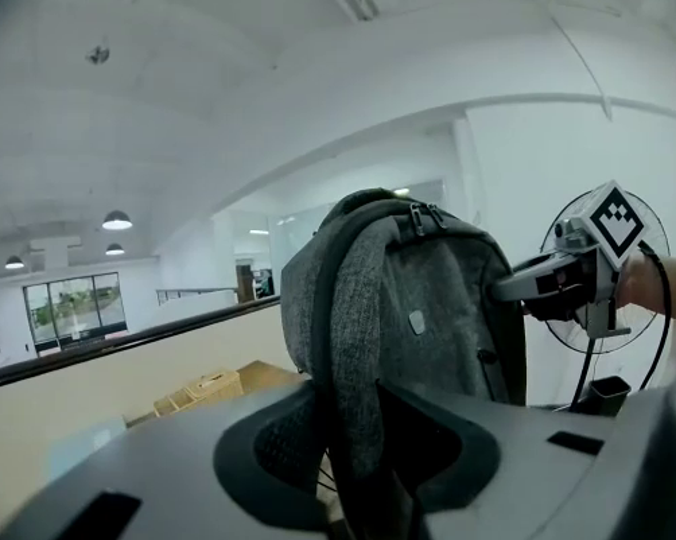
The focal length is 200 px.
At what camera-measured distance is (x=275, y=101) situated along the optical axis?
176.5cm

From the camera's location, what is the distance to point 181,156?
3.02 meters

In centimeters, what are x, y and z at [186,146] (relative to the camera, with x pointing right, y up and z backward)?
(-262.5, 215.7, -277.8)

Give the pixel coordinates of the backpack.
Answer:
[415, 315]

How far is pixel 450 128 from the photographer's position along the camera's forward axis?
2582mm

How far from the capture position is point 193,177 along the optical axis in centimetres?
285.0

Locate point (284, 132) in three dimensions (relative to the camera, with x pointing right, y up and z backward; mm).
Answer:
(-522, 1330, -1740)

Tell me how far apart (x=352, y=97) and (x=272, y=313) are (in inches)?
67.34

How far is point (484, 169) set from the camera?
1.01 meters

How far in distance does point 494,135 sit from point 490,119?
12.2 centimetres

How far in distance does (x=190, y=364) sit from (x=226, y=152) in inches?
102.79

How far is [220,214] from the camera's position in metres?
3.24

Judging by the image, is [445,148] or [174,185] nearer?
[445,148]

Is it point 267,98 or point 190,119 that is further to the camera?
point 190,119

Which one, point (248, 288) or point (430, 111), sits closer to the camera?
point (430, 111)

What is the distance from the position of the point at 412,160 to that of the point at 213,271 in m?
3.87

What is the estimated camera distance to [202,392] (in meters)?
0.54

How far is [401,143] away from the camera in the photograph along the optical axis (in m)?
2.98
